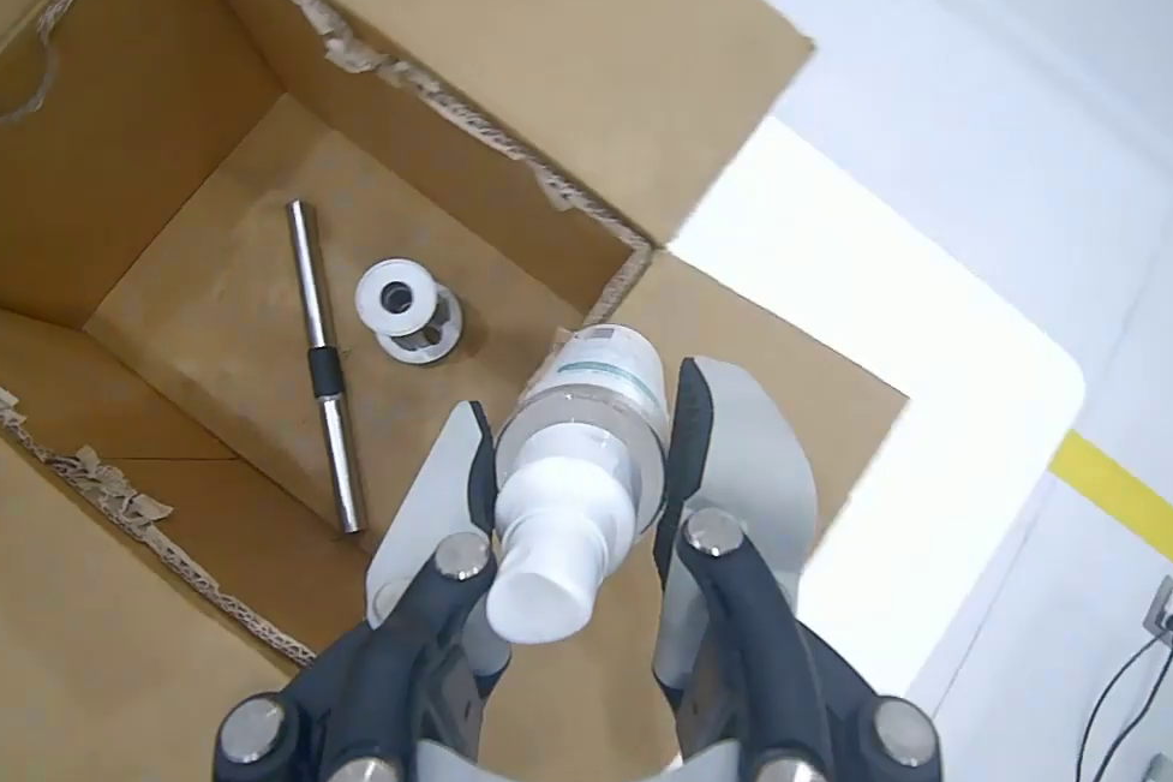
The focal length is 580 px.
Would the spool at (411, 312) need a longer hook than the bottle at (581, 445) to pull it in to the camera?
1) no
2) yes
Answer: 2
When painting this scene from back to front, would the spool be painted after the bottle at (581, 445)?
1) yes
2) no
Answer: 2
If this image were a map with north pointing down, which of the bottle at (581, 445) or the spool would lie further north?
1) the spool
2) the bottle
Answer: 2
